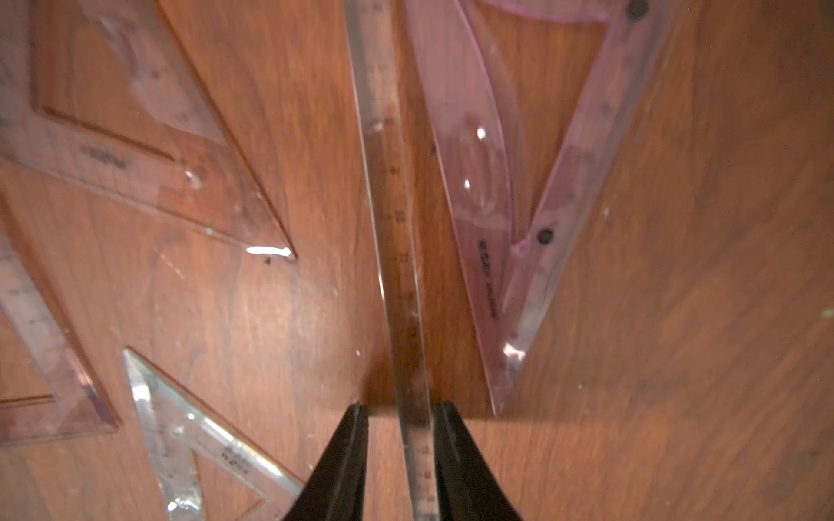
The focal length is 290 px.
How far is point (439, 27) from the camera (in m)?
0.065
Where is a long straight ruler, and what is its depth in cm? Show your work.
Position in the image: (386, 150)
Edge pixels: (377, 261), (415, 257)
Size in the image = sqrt((415 - 377)**2 + (261 - 257)**2) = 38 px
Physical size ~ 1.0 cm
Distance from the camera = focal length * physical size / size in the image = 290 * 1.0 / 38 = 7.6 cm
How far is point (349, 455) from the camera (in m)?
0.072
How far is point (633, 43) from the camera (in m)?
0.065
